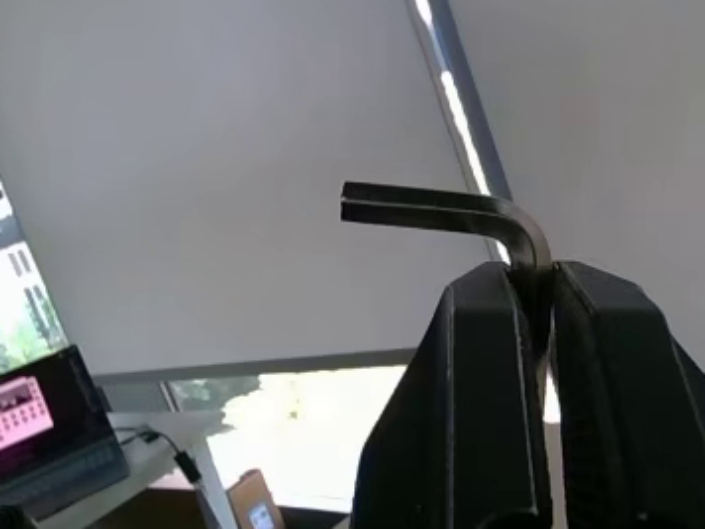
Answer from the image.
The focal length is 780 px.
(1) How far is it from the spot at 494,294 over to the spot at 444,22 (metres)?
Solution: 0.743
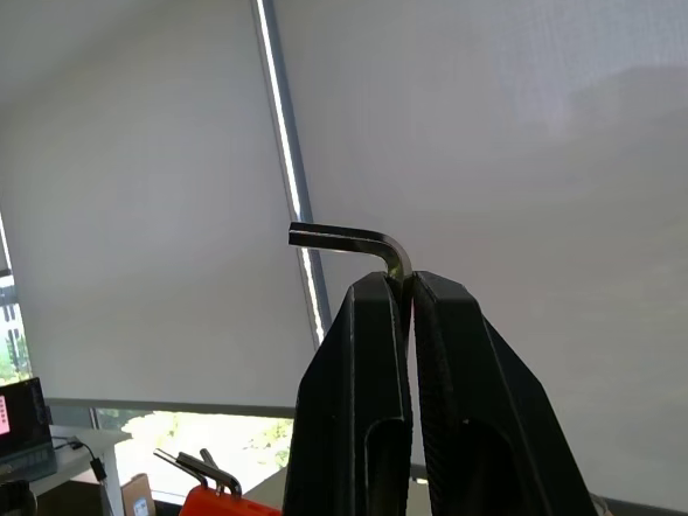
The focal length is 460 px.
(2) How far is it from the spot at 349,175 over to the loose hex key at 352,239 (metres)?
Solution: 0.639
